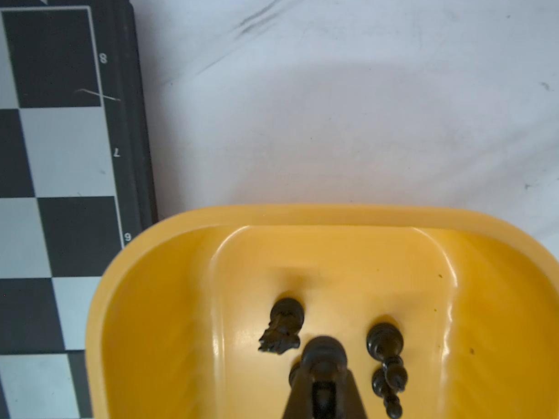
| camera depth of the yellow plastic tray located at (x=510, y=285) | 11 cm |
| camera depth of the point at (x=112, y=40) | 13 cm |
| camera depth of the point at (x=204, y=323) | 17 cm |
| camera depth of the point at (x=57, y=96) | 14 cm |
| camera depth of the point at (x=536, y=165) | 14 cm |
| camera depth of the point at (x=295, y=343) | 14 cm |
